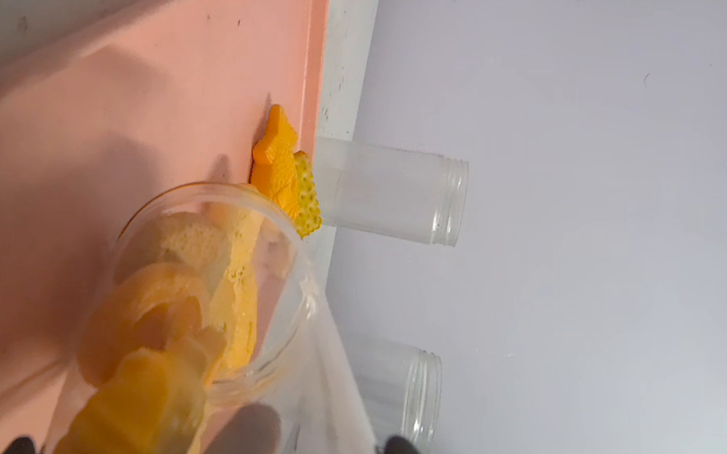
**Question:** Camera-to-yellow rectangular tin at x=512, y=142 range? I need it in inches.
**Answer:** I can't see the yellow rectangular tin here.

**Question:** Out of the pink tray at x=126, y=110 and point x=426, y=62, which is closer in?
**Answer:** the pink tray at x=126, y=110

